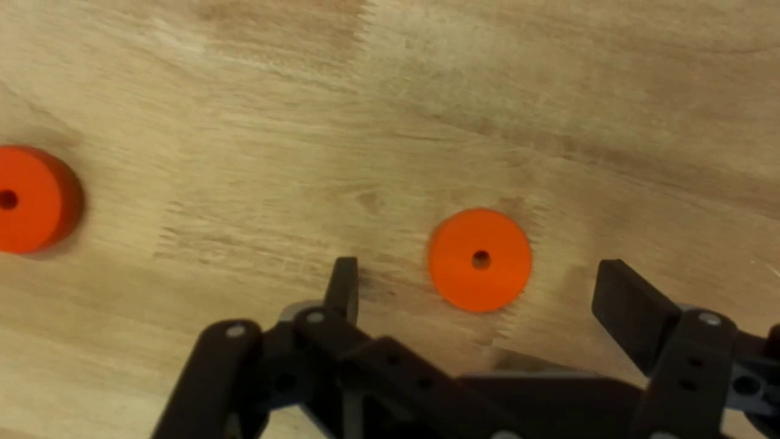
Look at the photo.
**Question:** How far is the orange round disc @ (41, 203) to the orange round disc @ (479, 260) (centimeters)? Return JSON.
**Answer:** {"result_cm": 15.2}

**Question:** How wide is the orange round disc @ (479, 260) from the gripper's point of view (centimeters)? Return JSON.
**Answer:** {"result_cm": 3.7}

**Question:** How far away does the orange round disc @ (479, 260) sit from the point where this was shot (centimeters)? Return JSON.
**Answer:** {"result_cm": 16.4}

